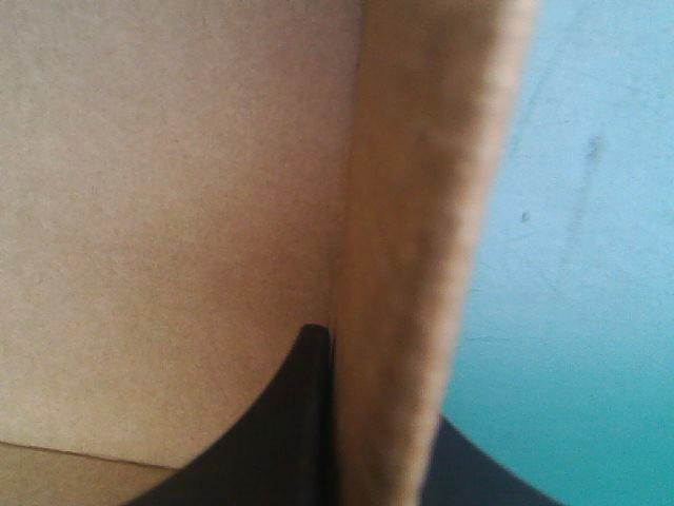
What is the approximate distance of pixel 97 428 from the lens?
233 mm

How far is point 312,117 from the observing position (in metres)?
0.21

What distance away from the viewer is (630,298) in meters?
0.22

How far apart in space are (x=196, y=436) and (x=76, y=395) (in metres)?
0.06

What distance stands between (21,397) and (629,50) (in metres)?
0.29

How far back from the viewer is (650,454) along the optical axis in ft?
0.76

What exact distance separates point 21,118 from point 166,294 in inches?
3.58

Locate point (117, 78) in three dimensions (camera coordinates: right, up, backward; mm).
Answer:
(-86, 59, -207)

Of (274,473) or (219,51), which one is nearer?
(274,473)

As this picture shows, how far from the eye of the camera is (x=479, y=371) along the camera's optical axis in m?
0.23

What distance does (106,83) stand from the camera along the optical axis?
0.681 feet

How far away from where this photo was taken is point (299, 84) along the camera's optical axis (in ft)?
0.68

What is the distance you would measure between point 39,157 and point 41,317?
6.8cm

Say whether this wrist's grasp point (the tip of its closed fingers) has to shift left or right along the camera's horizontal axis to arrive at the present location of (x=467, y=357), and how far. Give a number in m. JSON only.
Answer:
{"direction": "right", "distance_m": 0.055}

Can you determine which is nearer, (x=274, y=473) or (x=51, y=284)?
(x=274, y=473)

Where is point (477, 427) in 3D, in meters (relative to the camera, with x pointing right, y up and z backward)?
(0.063, -0.088, -0.231)

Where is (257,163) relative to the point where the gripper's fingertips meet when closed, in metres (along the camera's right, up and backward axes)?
(-0.033, 0.059, -0.090)

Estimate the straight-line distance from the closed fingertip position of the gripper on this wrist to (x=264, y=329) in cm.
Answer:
10.7

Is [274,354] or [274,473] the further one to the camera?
[274,354]

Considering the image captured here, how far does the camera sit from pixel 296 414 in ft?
0.27

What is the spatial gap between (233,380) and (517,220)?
13.9cm

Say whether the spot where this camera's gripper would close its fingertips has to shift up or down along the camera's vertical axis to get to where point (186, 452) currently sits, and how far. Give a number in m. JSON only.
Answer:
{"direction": "down", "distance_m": 0.068}

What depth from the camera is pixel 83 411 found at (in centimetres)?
23.2

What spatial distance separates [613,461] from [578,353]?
5.4 centimetres

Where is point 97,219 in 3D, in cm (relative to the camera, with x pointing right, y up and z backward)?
(-9.9, 0.4, -21.7)
